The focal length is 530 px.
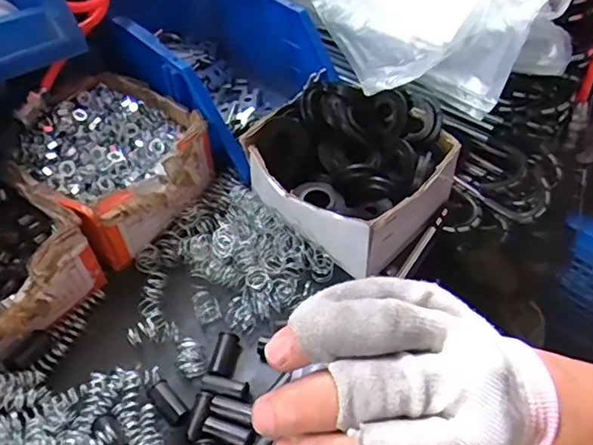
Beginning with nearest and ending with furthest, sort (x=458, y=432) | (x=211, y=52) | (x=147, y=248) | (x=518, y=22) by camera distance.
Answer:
(x=458, y=432) → (x=518, y=22) → (x=147, y=248) → (x=211, y=52)

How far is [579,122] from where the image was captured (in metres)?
0.505

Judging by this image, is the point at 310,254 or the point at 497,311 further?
the point at 497,311

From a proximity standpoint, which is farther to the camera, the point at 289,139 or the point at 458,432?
the point at 289,139

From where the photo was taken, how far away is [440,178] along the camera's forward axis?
471 mm

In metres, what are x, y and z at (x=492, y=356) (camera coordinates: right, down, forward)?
(0.076, 0.052, 0.204)

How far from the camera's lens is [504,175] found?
506mm

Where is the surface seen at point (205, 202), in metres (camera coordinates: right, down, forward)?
(-0.083, -0.018, 0.485)

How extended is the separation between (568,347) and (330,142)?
496 millimetres

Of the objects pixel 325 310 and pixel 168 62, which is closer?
pixel 325 310

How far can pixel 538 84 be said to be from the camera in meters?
0.464

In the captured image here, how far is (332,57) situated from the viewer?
0.539 metres

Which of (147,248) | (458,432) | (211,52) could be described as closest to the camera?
(458,432)

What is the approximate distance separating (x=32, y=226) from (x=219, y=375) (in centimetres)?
19.1

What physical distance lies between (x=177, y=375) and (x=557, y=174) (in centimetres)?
36.6

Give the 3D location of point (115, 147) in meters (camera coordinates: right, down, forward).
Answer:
(-0.161, -0.067, 0.480)

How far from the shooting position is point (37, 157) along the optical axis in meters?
0.459

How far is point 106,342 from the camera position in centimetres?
41.4

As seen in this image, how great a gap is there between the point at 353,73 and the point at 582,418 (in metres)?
0.365

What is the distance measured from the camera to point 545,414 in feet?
0.796

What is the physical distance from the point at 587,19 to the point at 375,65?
184 mm

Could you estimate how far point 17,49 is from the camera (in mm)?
404

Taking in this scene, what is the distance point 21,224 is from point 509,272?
523 millimetres
